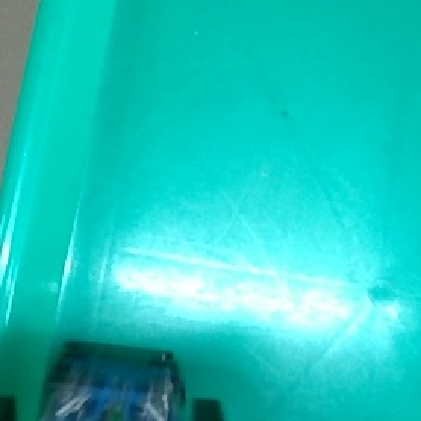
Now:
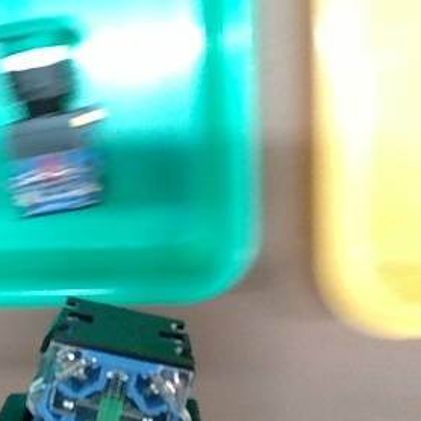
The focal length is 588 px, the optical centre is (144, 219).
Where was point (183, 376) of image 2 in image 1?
moved
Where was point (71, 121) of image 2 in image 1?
out of view
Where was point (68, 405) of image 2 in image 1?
moved
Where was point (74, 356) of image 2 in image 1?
moved
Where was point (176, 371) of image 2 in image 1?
moved
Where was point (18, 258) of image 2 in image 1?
out of view
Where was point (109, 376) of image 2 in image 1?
moved
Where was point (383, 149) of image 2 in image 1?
out of view
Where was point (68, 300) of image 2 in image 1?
moved
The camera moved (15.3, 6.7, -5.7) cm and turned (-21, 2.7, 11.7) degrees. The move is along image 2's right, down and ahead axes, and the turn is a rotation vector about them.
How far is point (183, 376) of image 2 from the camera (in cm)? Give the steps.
Match in image 1: it moved, so can't triangulate
Depth ≈ 13.2 cm
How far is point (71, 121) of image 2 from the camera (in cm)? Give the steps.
Match in image 1: out of view, so can't triangulate
Depth ≈ 23.8 cm
